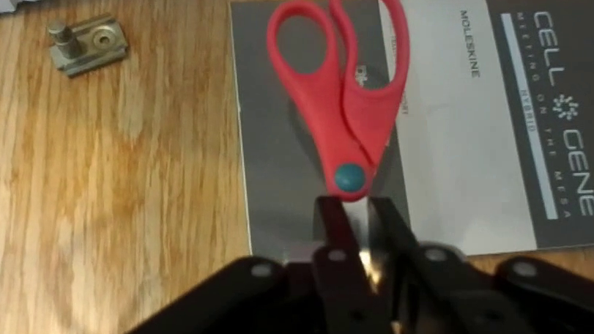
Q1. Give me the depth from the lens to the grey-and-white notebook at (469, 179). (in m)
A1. 0.252 m.

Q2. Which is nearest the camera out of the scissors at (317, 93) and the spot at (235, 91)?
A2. The scissors at (317, 93).

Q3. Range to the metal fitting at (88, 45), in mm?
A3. 248 mm.

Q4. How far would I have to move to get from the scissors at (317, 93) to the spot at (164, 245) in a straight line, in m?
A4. 0.096 m.

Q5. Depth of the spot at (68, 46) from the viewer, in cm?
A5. 23.8 cm.

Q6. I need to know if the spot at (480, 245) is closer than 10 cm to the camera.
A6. No.

